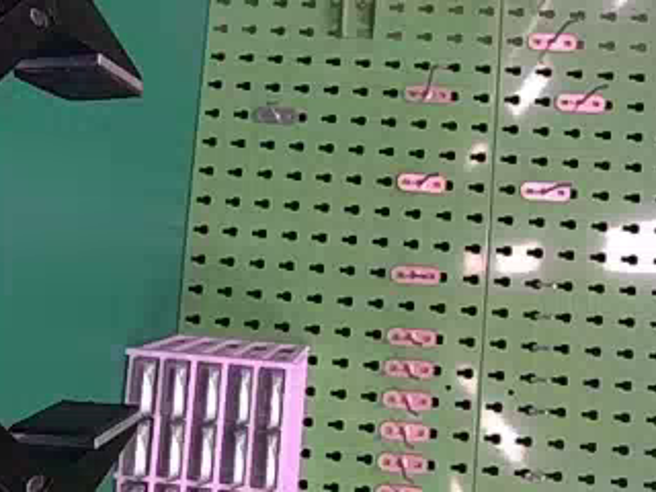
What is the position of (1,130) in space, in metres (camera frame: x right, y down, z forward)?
(-0.268, -0.095, 0.372)

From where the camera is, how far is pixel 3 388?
1.289ft

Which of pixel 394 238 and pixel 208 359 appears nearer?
pixel 208 359

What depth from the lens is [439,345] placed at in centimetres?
70.0

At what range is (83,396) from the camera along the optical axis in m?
0.50

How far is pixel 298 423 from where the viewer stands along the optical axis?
65.8 centimetres

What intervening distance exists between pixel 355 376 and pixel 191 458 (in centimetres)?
26.6

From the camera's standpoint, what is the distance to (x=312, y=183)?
0.73 m

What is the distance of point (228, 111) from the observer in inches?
29.66

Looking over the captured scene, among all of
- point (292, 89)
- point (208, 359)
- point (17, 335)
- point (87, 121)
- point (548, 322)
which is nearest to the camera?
point (17, 335)

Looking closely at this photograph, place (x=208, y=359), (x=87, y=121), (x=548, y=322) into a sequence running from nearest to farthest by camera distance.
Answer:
(x=87, y=121), (x=208, y=359), (x=548, y=322)

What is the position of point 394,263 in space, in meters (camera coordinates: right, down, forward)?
(0.109, 0.028, 0.713)

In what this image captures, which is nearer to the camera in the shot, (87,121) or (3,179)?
(3,179)

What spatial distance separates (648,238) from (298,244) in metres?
0.56

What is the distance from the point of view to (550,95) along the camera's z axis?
0.71 m

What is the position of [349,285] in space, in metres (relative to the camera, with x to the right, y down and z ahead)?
(0.036, 0.065, 0.717)

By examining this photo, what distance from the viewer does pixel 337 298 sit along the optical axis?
717mm

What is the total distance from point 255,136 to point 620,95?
0.60 m

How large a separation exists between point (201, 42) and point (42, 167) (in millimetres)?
427

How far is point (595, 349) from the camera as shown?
685 mm

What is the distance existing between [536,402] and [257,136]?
2.046 ft

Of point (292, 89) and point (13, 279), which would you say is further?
point (292, 89)

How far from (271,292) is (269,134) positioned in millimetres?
263
